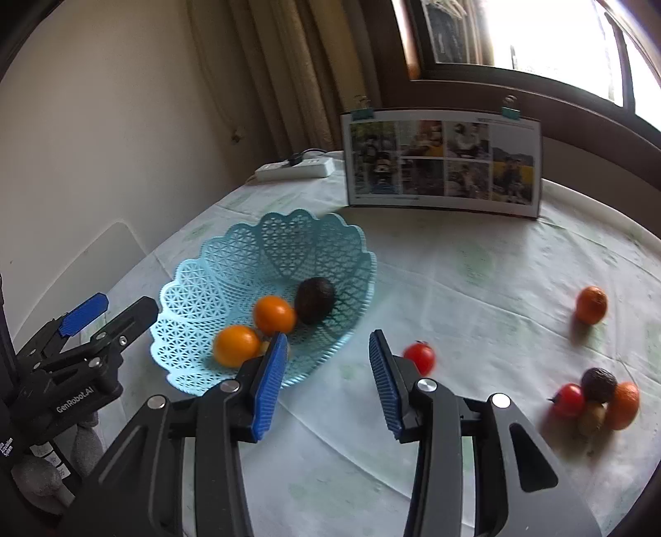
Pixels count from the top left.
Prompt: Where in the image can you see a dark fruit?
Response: 315,300

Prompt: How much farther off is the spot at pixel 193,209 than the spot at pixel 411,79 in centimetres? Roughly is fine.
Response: roughly 18cm

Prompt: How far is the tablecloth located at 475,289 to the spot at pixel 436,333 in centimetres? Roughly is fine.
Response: roughly 7cm

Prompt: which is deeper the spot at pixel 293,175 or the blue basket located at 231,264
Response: the spot at pixel 293,175

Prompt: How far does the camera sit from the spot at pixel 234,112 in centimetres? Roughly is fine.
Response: roughly 71cm

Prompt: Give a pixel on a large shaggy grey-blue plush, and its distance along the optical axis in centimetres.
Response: large shaggy grey-blue plush not found

